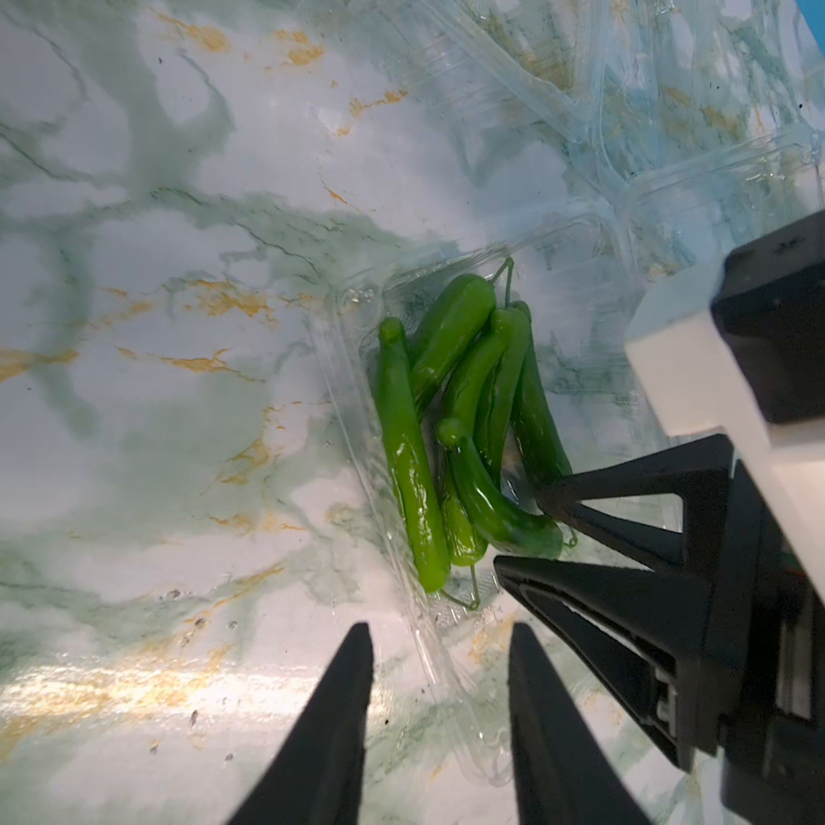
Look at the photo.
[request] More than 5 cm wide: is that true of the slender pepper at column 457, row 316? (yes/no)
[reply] No.
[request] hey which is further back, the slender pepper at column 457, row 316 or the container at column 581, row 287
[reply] container
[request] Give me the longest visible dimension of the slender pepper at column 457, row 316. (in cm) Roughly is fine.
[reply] 5
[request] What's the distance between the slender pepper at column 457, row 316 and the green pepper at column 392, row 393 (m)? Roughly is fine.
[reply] 0.04
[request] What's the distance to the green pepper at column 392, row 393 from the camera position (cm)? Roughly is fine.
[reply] 18
